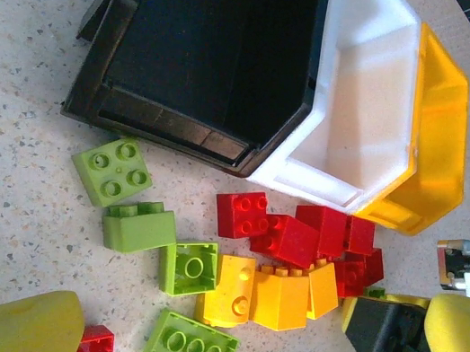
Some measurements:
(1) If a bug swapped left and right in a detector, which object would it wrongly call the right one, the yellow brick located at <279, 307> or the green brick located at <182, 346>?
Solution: The green brick.
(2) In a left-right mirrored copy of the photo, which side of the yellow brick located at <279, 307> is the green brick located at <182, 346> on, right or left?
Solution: Right.
